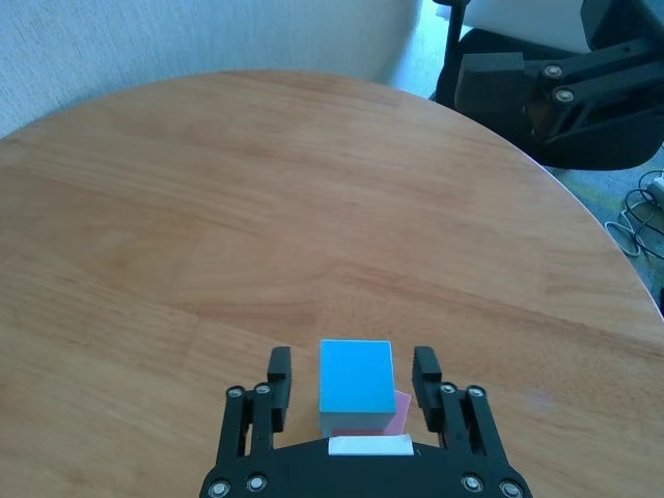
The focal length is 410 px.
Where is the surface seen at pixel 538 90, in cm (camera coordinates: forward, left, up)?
(12.6, -6.6, 5.1)

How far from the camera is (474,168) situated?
364 millimetres

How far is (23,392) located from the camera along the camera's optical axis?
24.5cm

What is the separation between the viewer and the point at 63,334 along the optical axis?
0.267 m

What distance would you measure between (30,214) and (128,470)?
0.225m

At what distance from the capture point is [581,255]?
310 millimetres

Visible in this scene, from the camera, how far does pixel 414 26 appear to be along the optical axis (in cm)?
114.6

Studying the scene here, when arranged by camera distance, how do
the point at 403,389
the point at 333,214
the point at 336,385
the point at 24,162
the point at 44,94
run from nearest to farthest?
the point at 336,385 → the point at 403,389 → the point at 333,214 → the point at 24,162 → the point at 44,94

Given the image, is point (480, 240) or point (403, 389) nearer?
point (403, 389)

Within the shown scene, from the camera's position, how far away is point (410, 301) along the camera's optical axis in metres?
0.286

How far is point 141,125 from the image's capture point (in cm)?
39.2

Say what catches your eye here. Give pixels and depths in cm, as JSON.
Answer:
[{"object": "top blue block", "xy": [357, 381], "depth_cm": 15.4}]

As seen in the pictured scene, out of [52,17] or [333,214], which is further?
[52,17]

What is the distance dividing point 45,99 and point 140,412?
334 millimetres

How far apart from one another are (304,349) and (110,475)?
12.7 centimetres

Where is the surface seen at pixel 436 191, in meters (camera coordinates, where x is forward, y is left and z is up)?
(0.347, -0.093, 0.053)

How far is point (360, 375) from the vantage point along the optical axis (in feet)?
0.508

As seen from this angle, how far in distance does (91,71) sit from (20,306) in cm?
27.0
